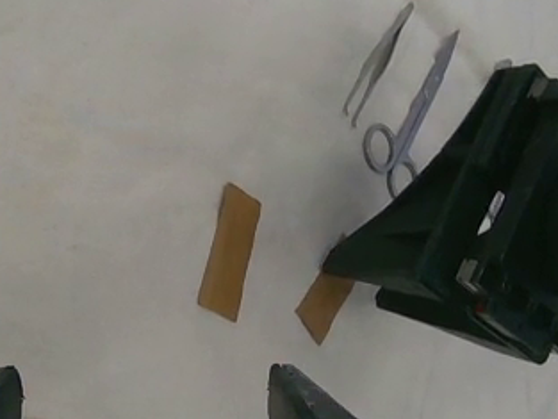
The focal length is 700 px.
Find the distance between point (555, 259) and point (541, 98). [inches] Reply in plain English.
Answer: About 2.5 in apart.
If you measured straight from point (359, 136) to point (264, 410) with a ruler, what would you get? [inches] Reply in plain English.
Answer: Just about 6.4 in.
What depth does the camera see point (469, 357) at? [inches] Reply in plain English.
Answer: Roughly 18.0 in from the viewpoint.
Looking at this photo, what's the depth of point (45, 123)? [inches] Reply in plain English.
Answer: Point (45, 123) sits about 10.1 in away.
does point (359, 136) exceed 40 in in distance from the camera
Return a boolean.
Answer: false
Please give distance of point (45, 123) from point (177, 32). [inches] Reply in plain English.
Answer: It's about 3.3 in.
Depth reading at point (264, 410)? [inches] Reply in plain English.
Answer: Roughly 12.6 in.
